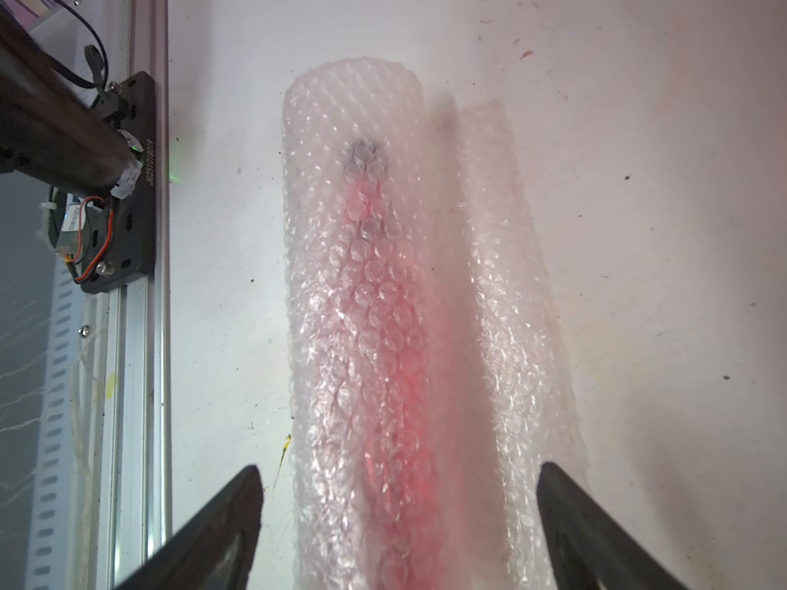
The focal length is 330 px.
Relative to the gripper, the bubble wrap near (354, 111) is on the left.
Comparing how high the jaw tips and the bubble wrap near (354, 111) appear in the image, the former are lower.
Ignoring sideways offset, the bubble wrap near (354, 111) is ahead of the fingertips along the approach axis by 0.124 m.
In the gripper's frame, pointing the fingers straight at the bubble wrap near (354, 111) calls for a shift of 0.027 m left and 0.090 m up.
